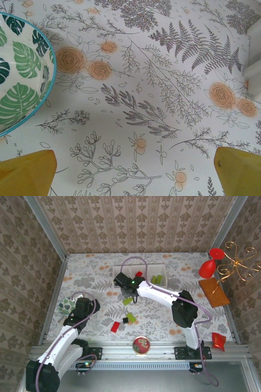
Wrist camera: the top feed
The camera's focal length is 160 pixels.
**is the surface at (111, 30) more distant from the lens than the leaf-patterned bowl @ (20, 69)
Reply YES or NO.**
YES

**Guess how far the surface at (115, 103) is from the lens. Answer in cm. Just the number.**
19.4

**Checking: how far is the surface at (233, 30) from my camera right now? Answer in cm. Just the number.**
28.3

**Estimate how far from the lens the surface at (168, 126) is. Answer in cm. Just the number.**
19.6

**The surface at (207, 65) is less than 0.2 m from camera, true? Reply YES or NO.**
NO

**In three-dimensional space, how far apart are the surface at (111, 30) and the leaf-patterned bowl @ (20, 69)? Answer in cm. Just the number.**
13.0

